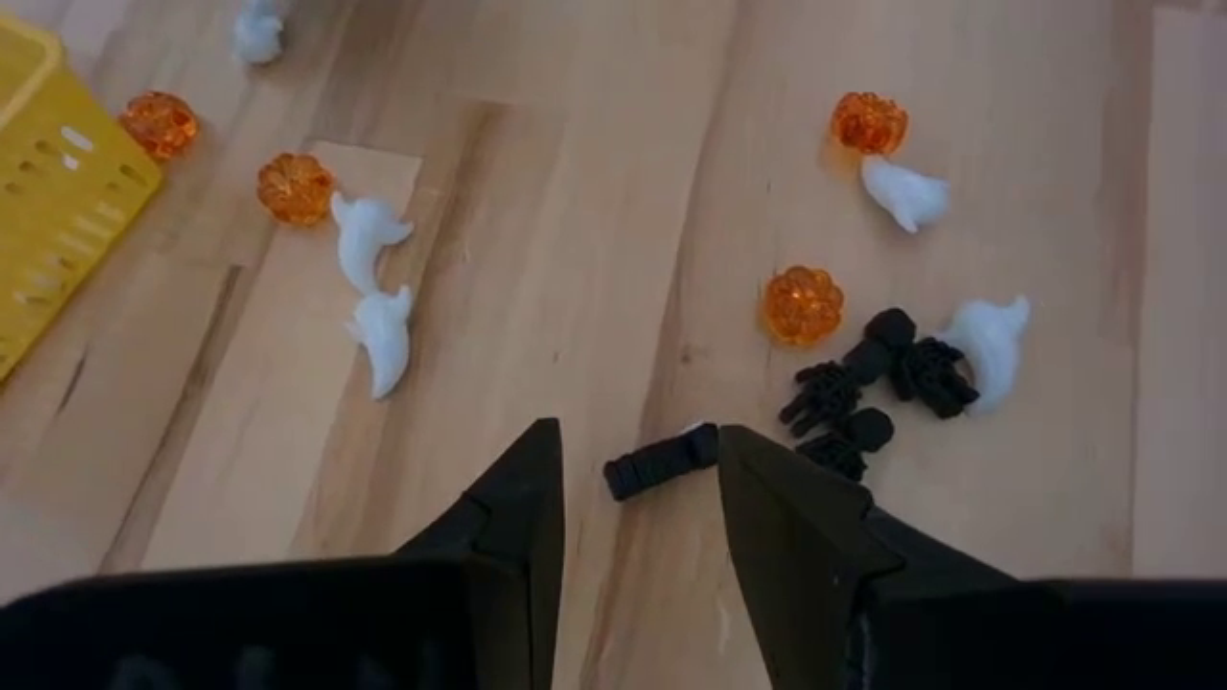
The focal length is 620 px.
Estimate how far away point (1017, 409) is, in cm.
17.8
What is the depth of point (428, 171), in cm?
21.0
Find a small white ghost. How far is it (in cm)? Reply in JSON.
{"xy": [913, 194], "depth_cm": 18.4}
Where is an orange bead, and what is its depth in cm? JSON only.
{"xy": [802, 296], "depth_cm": 18.0}
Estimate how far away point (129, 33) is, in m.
0.235
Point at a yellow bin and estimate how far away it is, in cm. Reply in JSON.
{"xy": [79, 173], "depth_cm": 18.6}
